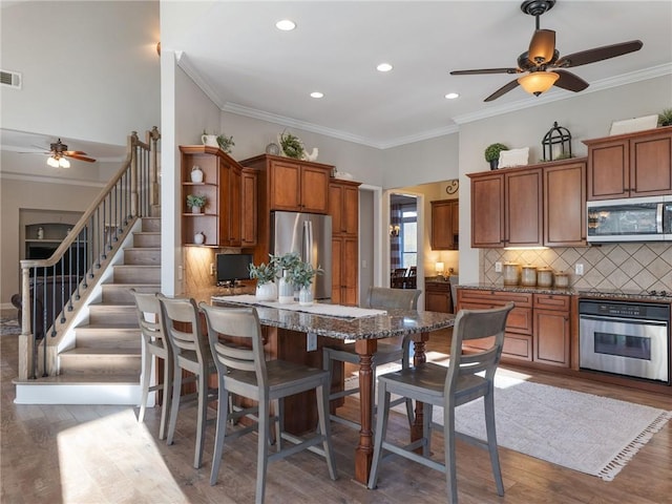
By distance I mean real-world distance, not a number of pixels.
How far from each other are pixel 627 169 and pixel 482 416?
2.84m

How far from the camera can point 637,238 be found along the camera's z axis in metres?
4.21

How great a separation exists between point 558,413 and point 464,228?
3018 millimetres

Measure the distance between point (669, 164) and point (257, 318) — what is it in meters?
4.11

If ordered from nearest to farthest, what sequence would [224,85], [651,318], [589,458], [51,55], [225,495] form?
[225,495], [589,458], [651,318], [224,85], [51,55]

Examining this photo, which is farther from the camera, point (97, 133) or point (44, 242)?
point (44, 242)

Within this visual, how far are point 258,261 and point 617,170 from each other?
4.04 m

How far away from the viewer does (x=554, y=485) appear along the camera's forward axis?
7.82 ft

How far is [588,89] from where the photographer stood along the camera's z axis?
15.9ft

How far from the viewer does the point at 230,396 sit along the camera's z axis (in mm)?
3240

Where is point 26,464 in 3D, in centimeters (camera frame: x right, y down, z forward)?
(-187, 128, 262)

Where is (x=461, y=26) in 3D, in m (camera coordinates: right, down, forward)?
(1.04, -1.86, 3.60)

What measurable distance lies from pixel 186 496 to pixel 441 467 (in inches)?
52.1

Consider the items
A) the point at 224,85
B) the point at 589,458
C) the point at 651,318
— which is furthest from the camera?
the point at 224,85

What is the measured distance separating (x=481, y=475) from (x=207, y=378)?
1.72 meters

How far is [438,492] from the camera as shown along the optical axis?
2.31 metres

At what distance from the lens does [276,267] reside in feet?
10.3

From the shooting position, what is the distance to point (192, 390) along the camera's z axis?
12.7ft

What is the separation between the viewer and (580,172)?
464 centimetres

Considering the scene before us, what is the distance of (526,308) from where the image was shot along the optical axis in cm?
475

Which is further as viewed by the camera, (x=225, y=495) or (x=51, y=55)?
(x=51, y=55)

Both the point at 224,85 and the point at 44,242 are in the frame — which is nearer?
the point at 224,85

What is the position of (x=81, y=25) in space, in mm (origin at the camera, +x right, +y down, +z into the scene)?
(-3929, -3492, 6707)
